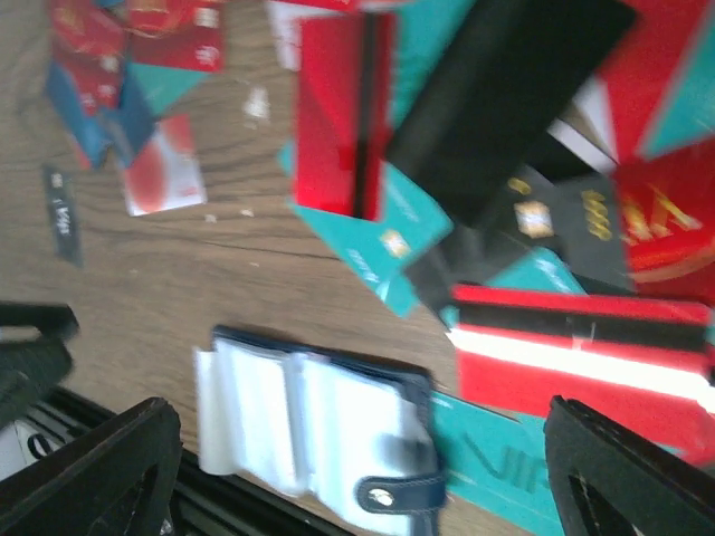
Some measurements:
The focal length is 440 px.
Which side of the black VIP card at <58, 183> do I put my fingers on to slide it farther from the gripper, right or left, in the camera view?
Answer: right
If the arm picks up objects in order from the left of the image to the right, which does it grab first, the teal card at <164, 84> or the red card at <343, 78>?
Answer: the teal card
With a horizontal ruler's zero at the left edge of the photo, which has the larger reading, the red card at <343, 78> or the teal card at <164, 84>?
Answer: the red card
Sweeping upward from the bottom border of the picture, would the teal card at <164, 84> be reached before the black VIP card at <58, 183>?
Answer: no
